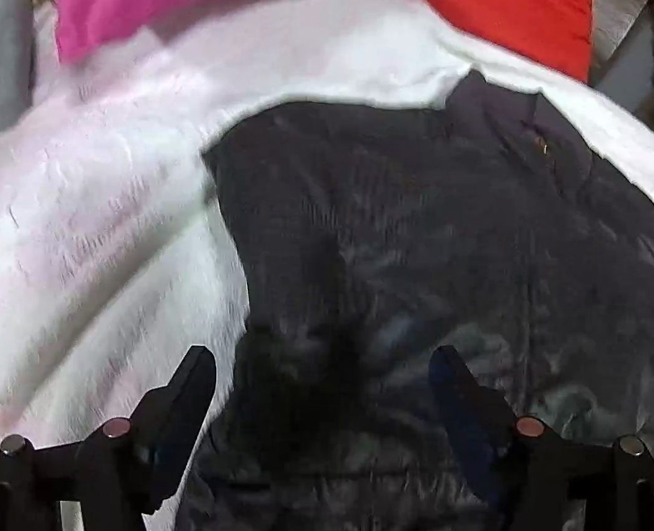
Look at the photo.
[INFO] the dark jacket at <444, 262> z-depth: 0.168 m
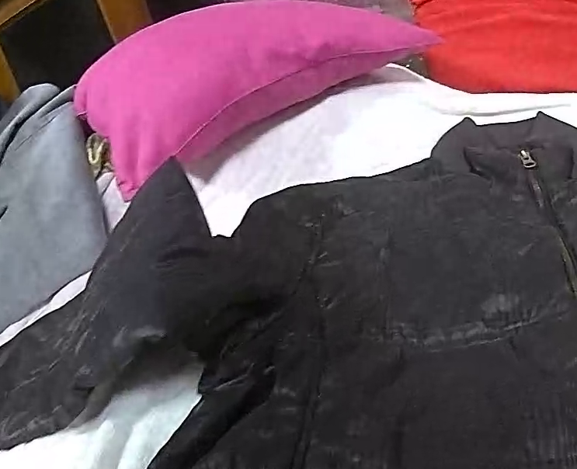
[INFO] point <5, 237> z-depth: 0.529 m
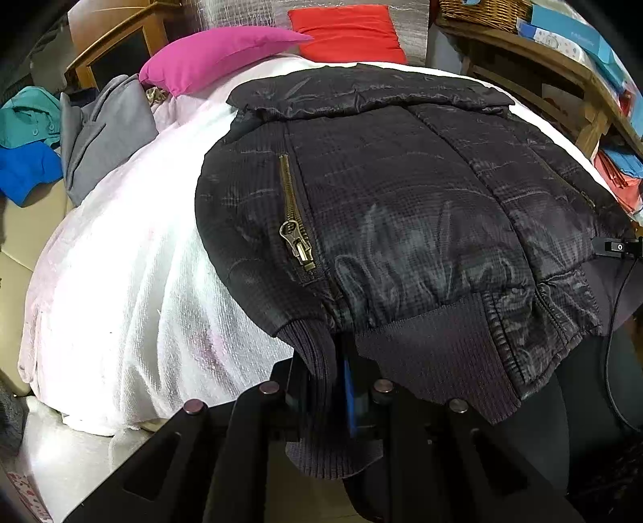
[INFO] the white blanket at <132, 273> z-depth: 0.177 m
